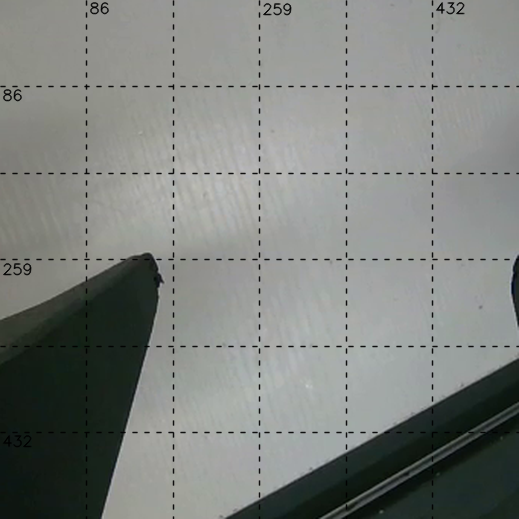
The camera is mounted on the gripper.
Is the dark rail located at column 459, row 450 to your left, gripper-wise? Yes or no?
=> No
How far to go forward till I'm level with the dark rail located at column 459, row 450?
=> Roughly 2.8 cm ahead of the tips.
